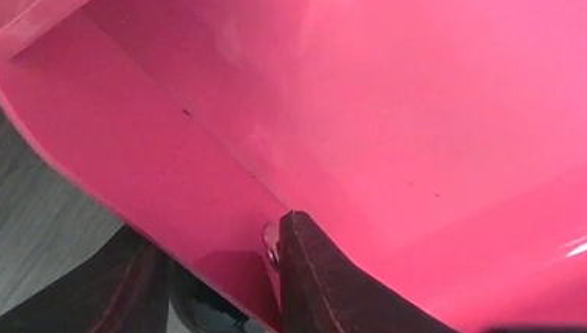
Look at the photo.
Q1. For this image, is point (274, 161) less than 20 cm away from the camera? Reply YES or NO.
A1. YES

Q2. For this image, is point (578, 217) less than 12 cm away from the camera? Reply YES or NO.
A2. NO

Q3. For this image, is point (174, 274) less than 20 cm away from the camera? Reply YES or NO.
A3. YES

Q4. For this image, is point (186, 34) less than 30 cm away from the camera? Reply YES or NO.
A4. YES

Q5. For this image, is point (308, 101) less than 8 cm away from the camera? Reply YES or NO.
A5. NO

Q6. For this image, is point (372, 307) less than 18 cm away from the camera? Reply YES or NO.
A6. YES

